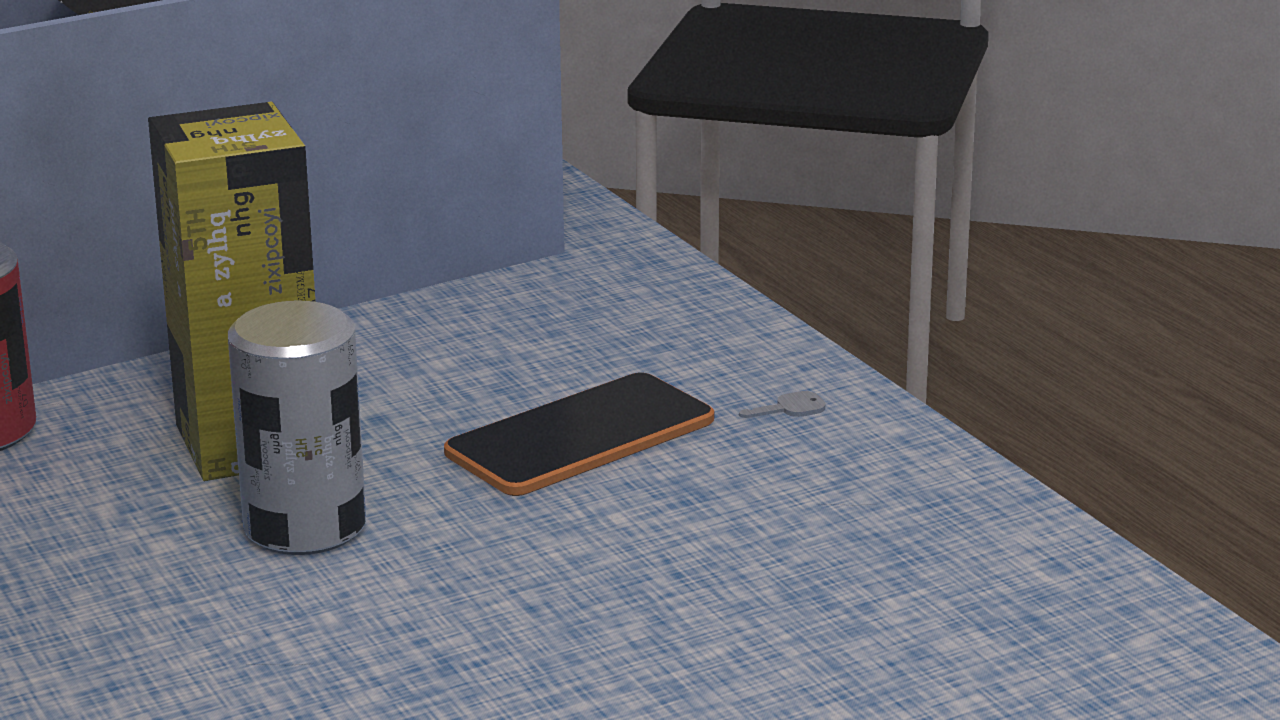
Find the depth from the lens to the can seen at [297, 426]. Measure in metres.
1.35
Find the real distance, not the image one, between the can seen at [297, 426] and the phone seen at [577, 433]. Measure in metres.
0.20
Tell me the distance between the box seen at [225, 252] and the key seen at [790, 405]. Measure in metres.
0.35
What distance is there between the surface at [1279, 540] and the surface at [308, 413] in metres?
2.20
